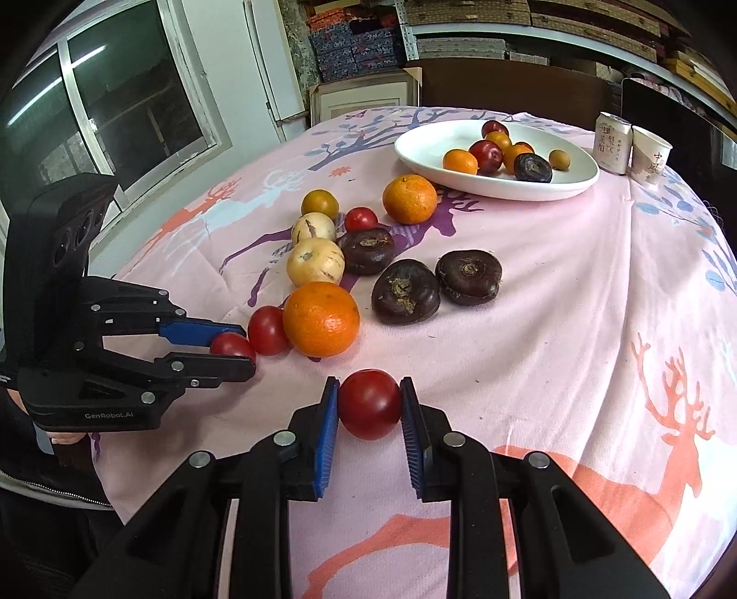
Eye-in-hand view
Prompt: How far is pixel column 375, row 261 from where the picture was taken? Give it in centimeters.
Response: 20.1 centimeters

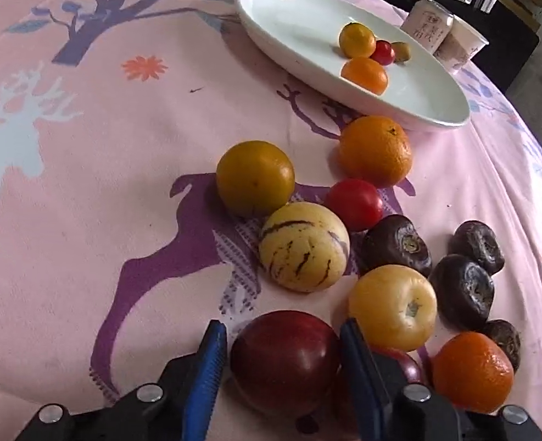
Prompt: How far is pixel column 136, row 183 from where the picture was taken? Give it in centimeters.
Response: 15.8 centimeters

